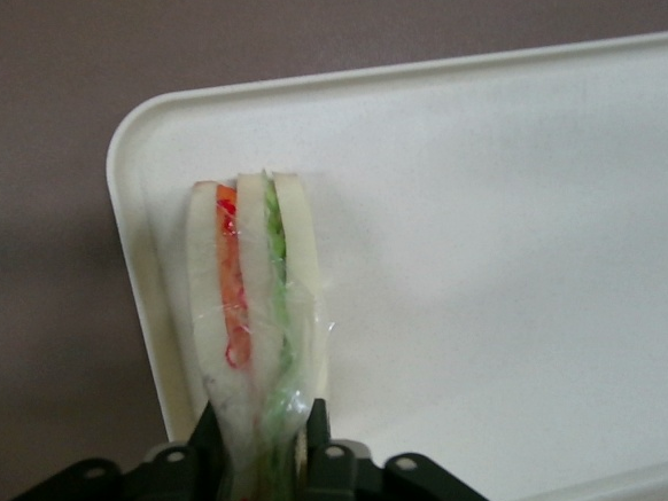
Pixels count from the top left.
From the viewpoint, the surface at (388, 448) is farther than the sandwich at (251, 310) by approximately 10.5 cm.
The camera sees the surface at (526, 218) at a depth of 23.1 cm.
Looking through the camera, the surface at (152, 108) is about 19.3 cm away.
In camera coordinates, the surface at (402, 446) has a depth of 24.1 cm.
